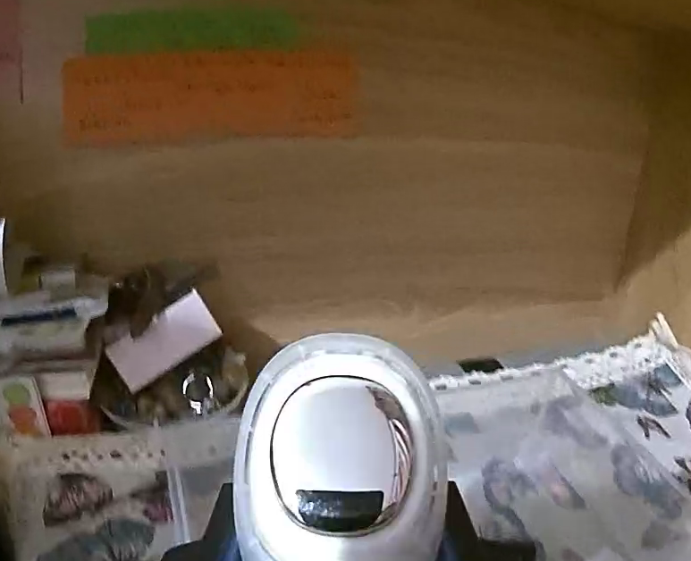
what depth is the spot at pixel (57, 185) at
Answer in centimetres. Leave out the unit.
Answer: 33.9
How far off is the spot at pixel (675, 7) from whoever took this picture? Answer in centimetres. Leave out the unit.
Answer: 28.0
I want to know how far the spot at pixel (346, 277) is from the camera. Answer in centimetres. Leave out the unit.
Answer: 44.7
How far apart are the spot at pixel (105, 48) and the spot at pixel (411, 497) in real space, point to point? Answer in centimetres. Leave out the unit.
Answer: 34.4
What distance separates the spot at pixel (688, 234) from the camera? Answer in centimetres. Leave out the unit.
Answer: 45.4
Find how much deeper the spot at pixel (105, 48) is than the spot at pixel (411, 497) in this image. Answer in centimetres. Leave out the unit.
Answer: 23.0
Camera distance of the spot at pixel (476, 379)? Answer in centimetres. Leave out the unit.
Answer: 44.7
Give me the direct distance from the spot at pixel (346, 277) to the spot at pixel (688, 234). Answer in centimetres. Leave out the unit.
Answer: 33.1
